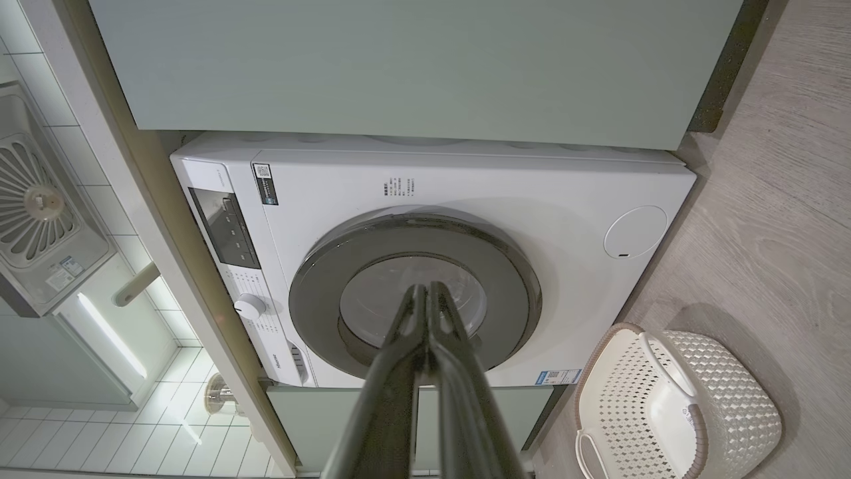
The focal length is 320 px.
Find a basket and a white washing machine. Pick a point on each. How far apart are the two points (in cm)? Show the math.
Basket: pixel (678, 418), depth ≈ 56.5 cm
White washing machine: pixel (344, 218), depth ≈ 52.1 cm
Gap across the image ≈ 68.6 cm
Depth gap = 56.5 - 52.1 = 4.4 cm
Straight-line distance = √(gap across the image² + depth gap²) = √(68.6² + 4.4²) = 68.7 cm
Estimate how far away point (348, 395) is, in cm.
84.3
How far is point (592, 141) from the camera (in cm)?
47.2
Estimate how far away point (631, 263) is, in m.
0.615
